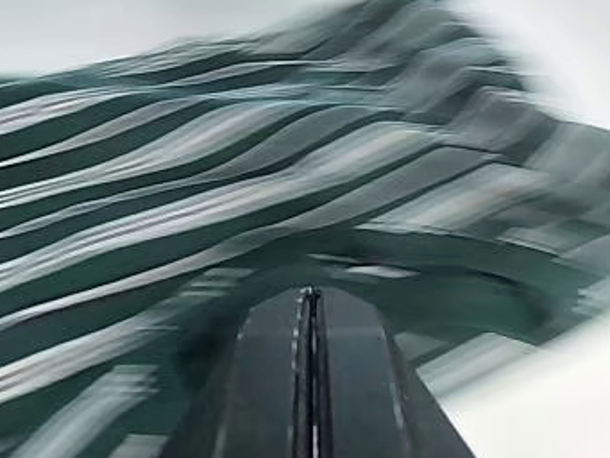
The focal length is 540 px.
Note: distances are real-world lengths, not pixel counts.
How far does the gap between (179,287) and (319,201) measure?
0.211 ft

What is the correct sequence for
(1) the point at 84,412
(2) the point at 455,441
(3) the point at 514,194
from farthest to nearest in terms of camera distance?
(3) the point at 514,194, (1) the point at 84,412, (2) the point at 455,441

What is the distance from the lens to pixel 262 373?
0.067 meters

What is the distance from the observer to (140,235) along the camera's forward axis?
0.205 m

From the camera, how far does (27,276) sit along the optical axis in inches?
7.59

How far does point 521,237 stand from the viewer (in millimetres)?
208

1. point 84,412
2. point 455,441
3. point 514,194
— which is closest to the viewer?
point 455,441

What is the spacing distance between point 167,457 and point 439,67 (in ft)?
0.837

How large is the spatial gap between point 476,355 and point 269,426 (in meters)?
0.136

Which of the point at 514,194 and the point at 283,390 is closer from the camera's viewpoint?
the point at 283,390

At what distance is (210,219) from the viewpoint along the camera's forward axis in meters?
0.210

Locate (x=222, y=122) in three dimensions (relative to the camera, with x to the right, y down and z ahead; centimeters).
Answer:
(-3.6, -4.5, 24.1)

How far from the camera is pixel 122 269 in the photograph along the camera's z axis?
19.5 cm

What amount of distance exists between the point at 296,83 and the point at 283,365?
21.1 cm

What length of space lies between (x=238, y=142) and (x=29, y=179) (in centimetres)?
8.5

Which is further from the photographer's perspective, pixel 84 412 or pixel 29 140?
pixel 29 140

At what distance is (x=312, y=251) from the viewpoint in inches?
7.90

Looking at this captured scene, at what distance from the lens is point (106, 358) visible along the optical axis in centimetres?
17.3

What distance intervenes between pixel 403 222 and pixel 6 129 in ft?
0.557

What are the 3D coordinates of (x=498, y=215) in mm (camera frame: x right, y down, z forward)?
(75, -5, 215)

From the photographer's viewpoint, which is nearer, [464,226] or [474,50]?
[464,226]

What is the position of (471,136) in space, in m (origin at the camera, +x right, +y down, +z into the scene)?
(0.072, -0.039, 0.244)

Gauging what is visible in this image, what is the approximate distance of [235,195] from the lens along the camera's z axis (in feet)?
0.713
